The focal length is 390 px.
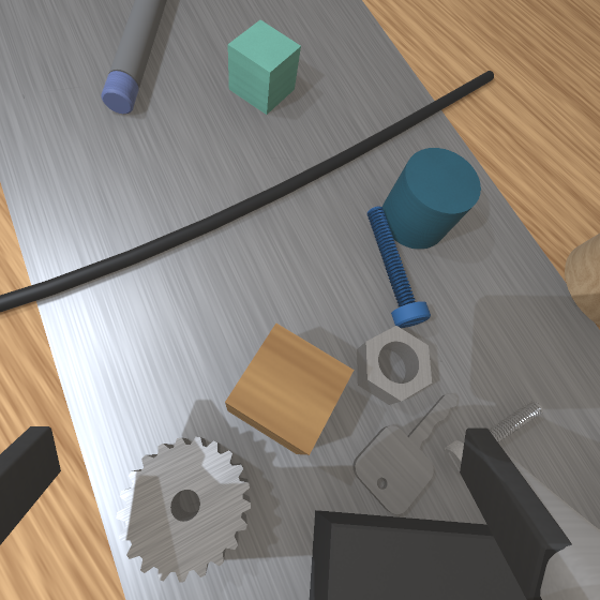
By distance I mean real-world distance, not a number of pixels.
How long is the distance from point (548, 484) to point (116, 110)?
25.1cm

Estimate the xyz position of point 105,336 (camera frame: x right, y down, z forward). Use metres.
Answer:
(-0.076, 0.014, 0.153)

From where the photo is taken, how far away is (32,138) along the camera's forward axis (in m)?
0.180

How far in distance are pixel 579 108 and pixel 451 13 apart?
0.102 metres

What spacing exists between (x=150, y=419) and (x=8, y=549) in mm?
56

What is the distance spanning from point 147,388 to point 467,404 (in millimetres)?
129

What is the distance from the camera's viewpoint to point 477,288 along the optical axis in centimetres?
18.5

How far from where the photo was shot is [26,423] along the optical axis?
13.9 centimetres

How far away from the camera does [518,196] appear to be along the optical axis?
209 millimetres

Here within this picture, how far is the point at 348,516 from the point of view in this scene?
0.434 ft

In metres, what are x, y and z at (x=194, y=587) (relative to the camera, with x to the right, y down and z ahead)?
(-0.035, 0.094, 0.129)

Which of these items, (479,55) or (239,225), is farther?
(479,55)

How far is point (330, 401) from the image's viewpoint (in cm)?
12.6

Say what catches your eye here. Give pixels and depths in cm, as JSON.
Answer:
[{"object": "key", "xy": [400, 460], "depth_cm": 14.9}, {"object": "gear", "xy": [169, 522], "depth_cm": 11.8}, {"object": "cap", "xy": [431, 197], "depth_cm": 16.1}, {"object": "bolt", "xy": [396, 274], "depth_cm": 17.0}, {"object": "cube", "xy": [289, 390], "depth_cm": 12.6}, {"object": "nut", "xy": [409, 357], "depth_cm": 16.0}]

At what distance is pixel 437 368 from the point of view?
0.551ft

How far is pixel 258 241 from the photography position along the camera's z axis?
177 millimetres

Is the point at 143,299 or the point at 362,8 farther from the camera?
the point at 362,8
